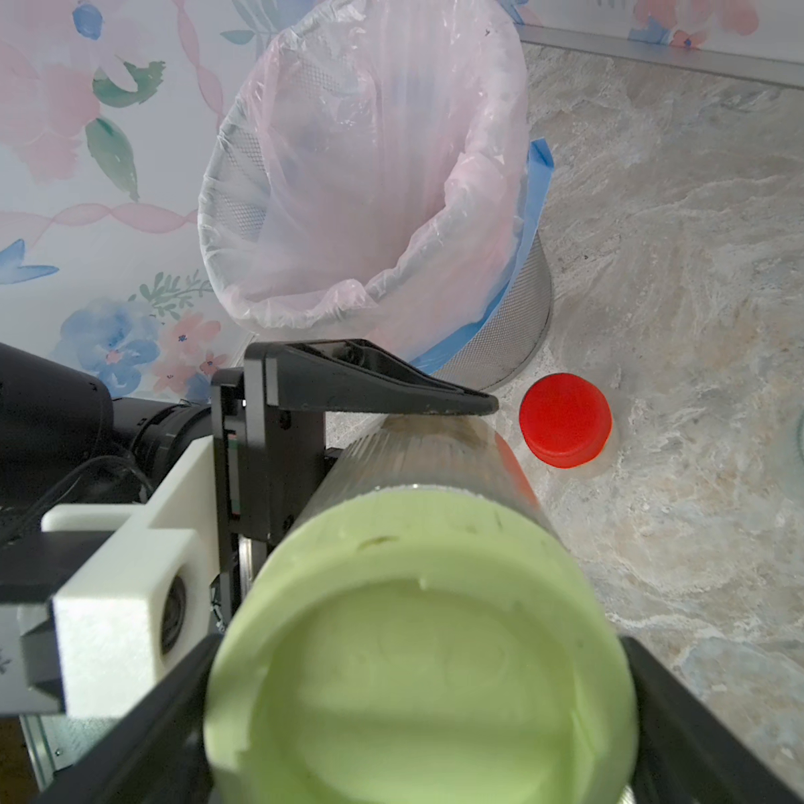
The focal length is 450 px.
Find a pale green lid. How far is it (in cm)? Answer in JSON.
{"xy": [421, 671], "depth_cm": 8.1}
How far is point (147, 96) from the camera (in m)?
0.55
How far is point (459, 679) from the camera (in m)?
0.08
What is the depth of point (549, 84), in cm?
59.1
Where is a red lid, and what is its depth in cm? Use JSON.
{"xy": [564, 417], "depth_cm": 35.9}
